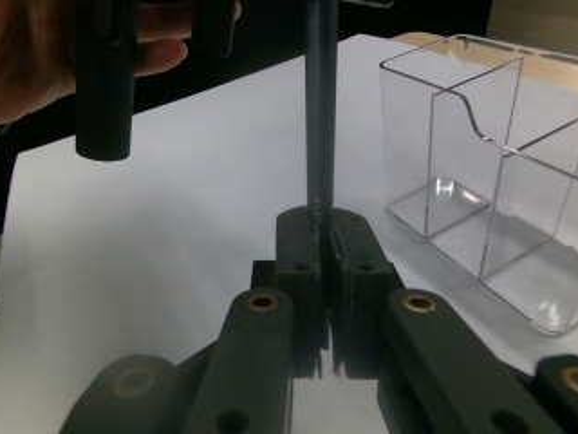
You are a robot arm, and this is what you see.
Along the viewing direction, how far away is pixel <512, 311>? 197 mm
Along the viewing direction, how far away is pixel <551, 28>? 1328 mm
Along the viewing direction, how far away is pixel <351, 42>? 568 mm
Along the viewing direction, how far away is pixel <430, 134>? 195 mm
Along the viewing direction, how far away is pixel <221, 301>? 235 mm
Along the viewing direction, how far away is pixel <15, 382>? 215 mm
